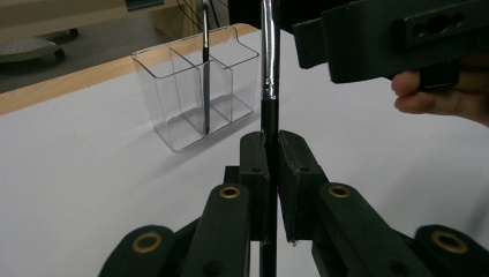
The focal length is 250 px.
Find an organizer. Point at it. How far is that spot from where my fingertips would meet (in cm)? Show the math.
Where the fingertips would meet: pixel (266, 154), depth ≈ 11.4 cm
Organizer: pixel (170, 66), depth ≈ 28.0 cm
Forward = object depth - fingertip depth = 28.0 - 11.4 = 16.6 cm
Right of the fingertips ≈ -9.3 cm
Down from the fingertips ≈ -8.8 cm
Straight-line distance = √(forward² + right² + down²) = √(16.6² + (-9.3)² + (-8.8)²) = 21.0 cm
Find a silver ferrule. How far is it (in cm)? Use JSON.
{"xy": [266, 68], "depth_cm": 8.7}
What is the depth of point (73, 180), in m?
0.26
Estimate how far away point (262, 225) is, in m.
0.08
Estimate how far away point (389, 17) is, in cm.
7.1
